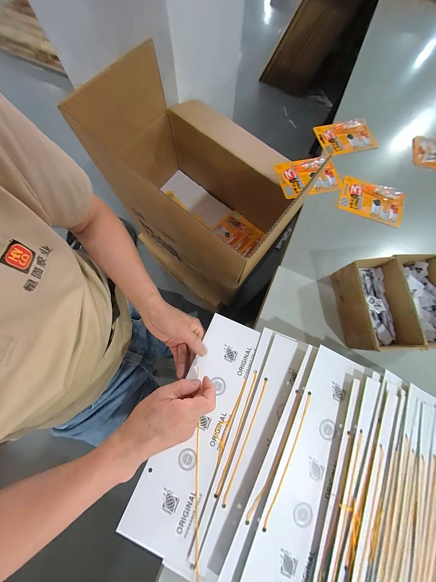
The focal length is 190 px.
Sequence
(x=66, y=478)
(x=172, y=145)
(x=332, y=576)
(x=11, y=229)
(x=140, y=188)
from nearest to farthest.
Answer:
(x=11, y=229) < (x=66, y=478) < (x=332, y=576) < (x=140, y=188) < (x=172, y=145)

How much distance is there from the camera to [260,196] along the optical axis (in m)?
0.58

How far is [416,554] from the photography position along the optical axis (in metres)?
0.26

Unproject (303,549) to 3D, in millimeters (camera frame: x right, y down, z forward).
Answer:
(111, 336, 246)

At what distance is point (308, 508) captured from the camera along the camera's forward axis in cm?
25.7

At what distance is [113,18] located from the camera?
18.39 inches

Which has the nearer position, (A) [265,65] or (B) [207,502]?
(B) [207,502]

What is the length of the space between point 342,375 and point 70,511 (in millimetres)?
390

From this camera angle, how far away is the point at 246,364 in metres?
0.33

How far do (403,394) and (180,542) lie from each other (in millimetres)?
391

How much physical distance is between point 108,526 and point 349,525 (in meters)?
1.47

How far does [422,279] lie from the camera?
0.37m

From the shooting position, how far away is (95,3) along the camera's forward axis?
1.528ft

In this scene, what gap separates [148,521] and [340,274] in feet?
1.70

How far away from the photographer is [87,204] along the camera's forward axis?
0.938ft

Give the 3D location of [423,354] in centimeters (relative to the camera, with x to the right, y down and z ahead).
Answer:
(41.3, 12.7, 38.0)

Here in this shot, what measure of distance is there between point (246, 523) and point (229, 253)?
38.3cm

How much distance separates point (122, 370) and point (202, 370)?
20.0 cm

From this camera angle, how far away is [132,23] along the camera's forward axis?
1.472 feet

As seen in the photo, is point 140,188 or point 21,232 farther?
point 140,188

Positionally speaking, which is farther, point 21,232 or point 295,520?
point 295,520

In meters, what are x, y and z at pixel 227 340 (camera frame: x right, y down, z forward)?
(0.018, 0.089, 0.337)

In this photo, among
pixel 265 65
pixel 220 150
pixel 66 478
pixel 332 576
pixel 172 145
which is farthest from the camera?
pixel 265 65
